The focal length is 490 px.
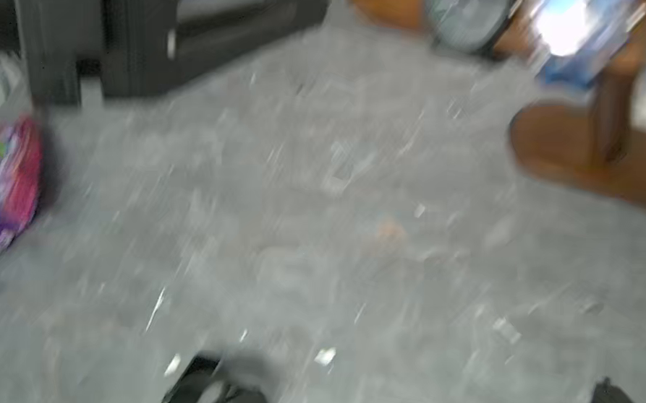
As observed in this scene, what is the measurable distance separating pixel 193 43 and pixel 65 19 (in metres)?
0.041

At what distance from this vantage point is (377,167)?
0.356m

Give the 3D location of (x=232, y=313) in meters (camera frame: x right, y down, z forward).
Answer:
(-0.058, 0.070, 0.375)

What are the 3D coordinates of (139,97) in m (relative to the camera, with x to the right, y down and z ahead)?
(-0.062, -0.036, 0.188)

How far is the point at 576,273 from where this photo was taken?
0.883ft

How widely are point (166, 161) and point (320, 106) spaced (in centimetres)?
14.4

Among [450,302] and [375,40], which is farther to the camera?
[375,40]

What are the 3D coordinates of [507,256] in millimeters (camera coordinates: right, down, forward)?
(115, 32, 291)

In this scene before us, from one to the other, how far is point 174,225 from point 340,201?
0.143m

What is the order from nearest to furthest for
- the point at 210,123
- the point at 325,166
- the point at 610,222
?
the point at 610,222, the point at 325,166, the point at 210,123

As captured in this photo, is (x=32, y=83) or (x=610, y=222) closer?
(x=32, y=83)

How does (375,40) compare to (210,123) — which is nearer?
(375,40)

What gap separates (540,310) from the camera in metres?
0.274

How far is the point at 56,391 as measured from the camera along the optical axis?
42.6 cm

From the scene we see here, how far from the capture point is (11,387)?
44.8 cm

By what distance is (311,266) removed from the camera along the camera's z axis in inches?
14.01

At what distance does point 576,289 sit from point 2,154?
487mm

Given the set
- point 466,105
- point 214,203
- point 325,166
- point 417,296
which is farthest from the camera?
point 214,203

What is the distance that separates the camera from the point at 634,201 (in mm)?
255

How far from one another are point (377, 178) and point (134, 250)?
0.207 meters

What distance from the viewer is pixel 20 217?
1.601ft

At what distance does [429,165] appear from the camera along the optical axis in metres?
0.336

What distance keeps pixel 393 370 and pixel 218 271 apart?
0.499ft
